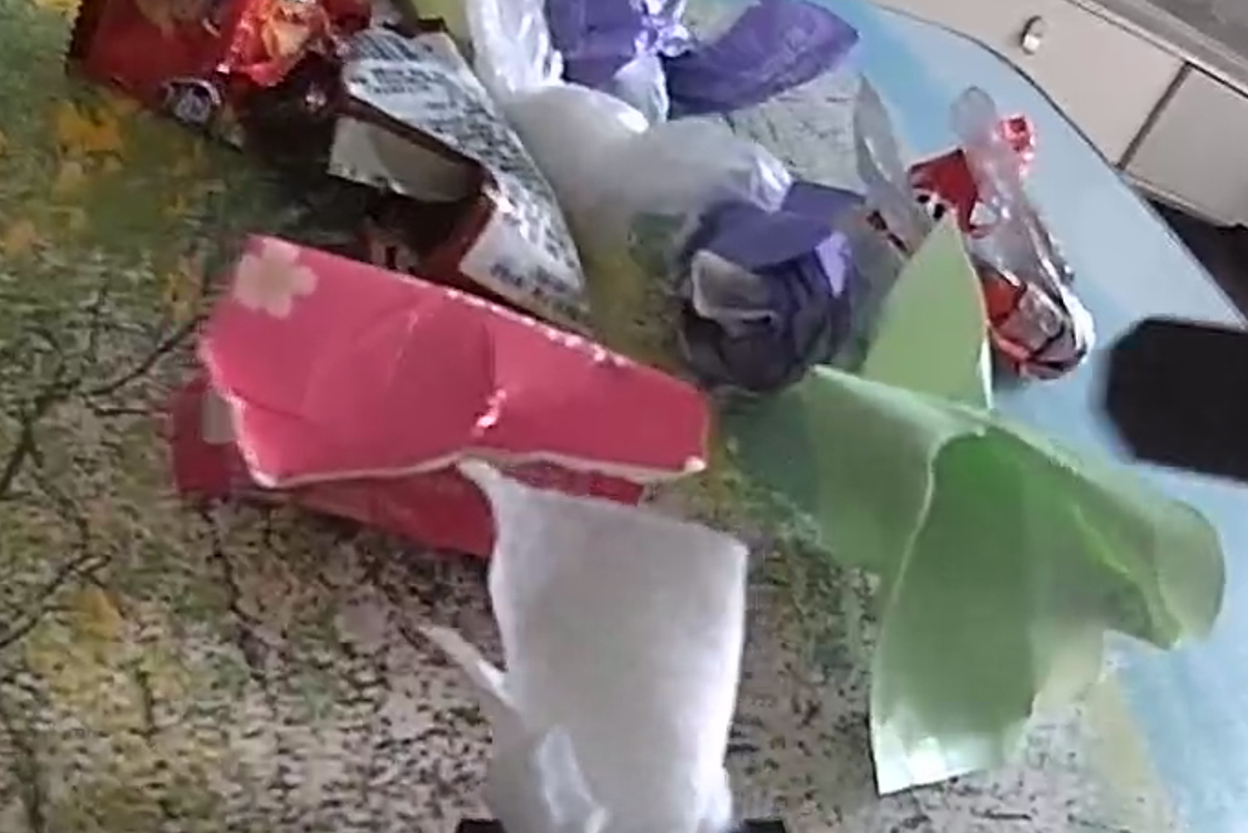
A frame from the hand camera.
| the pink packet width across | 3.5 cm. |
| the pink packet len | 6.1 cm. |
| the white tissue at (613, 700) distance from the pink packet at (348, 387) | 5.9 cm. |
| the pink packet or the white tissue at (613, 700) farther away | The pink packet. |
